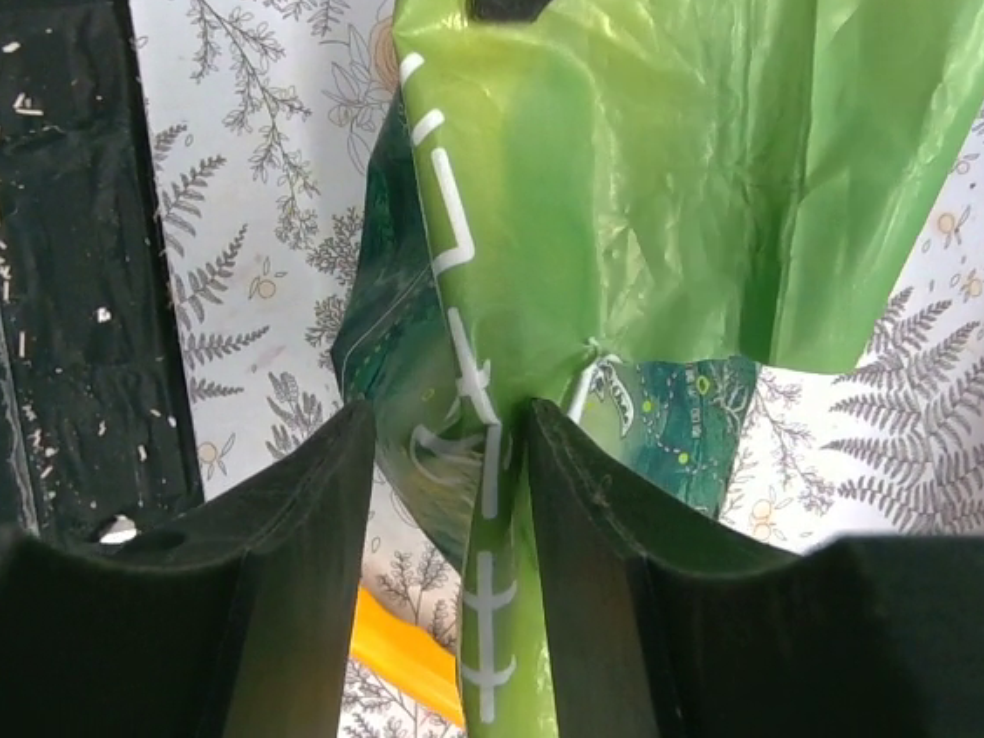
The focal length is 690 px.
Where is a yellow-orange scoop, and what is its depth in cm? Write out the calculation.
Position in the image: (395, 649)
Endpoints: (392, 683), (426, 635)
Apparent size = sqrt((426 - 392)^2 + (683 - 635)^2) = 59 px
Actual size: about 2.2 cm
Depth = focal length * actual size / apparent size = 690 * 2.2 / 59 = 25.7 cm
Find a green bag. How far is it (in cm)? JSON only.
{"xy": [683, 170], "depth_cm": 14.5}
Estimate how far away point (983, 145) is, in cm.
31.4
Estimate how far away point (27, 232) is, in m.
0.277
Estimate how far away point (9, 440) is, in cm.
27.7
